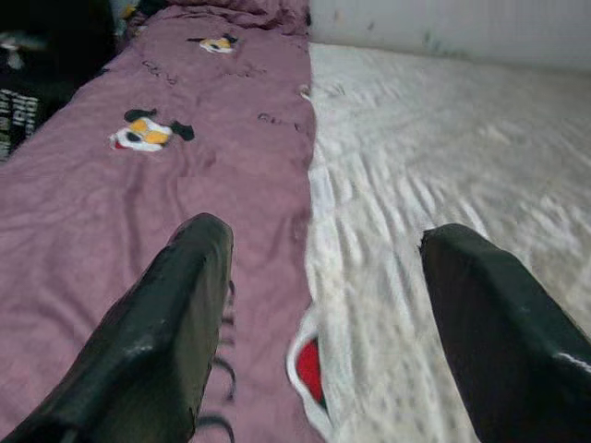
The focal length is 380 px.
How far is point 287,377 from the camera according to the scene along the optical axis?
1.018 feet

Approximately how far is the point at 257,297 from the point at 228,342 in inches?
2.13

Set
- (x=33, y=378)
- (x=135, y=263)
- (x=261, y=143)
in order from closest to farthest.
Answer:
(x=33, y=378)
(x=135, y=263)
(x=261, y=143)

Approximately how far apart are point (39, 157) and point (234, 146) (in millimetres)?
272

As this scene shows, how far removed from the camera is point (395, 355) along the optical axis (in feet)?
1.220

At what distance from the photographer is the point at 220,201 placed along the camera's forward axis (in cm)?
48.2

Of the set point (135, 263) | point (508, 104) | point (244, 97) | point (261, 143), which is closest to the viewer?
point (135, 263)

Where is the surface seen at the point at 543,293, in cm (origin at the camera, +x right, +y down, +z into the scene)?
(4.2, 1.3, 6.5)

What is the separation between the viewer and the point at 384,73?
1050 millimetres

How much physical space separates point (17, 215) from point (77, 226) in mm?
73

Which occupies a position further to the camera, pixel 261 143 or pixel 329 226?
pixel 261 143

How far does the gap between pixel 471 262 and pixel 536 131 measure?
953mm

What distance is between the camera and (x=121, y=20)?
111.7 cm

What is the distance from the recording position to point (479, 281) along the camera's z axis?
7.2cm

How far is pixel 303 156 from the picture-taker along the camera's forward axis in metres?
0.606

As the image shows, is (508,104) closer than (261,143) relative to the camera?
No

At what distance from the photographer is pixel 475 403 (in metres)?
0.074

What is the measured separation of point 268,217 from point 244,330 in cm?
16.2

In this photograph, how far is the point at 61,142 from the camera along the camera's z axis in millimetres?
560

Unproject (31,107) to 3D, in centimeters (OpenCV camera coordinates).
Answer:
(-61.8, -25.6, 87.7)

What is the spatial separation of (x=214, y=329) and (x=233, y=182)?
44.7 cm

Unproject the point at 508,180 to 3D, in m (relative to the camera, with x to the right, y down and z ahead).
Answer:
(0.376, -0.066, 0.670)

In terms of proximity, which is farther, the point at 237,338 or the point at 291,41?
the point at 291,41
